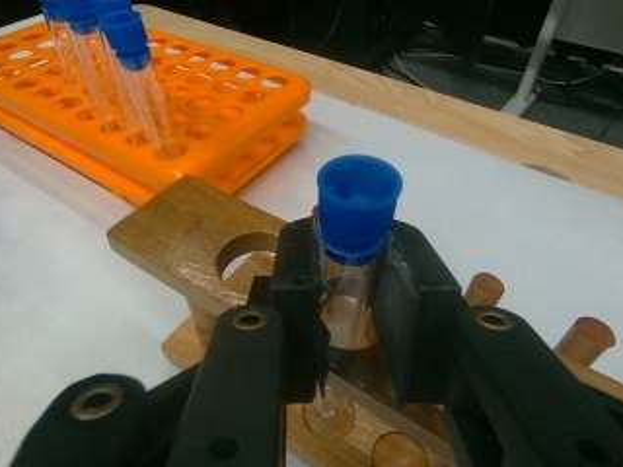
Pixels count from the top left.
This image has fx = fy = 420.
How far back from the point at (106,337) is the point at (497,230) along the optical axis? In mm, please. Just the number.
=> 51
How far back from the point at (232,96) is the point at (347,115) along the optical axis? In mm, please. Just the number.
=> 76
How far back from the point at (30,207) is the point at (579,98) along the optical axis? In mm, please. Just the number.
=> 1335
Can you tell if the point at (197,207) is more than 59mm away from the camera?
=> Yep.
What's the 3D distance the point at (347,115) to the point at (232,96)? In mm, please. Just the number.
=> 108
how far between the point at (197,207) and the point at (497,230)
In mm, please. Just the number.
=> 184
